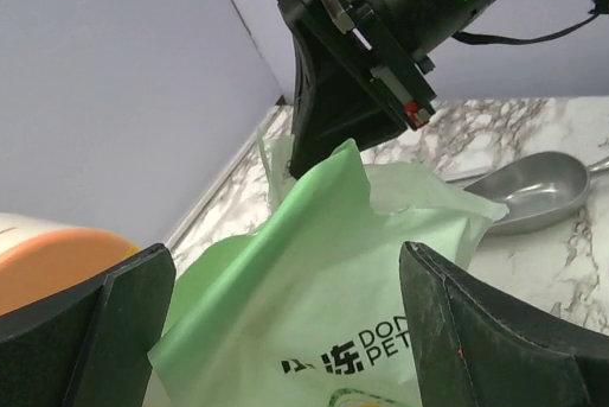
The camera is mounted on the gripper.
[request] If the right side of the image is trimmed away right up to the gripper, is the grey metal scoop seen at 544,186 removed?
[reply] yes
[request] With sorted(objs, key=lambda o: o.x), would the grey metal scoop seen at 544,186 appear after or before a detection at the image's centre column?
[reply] after
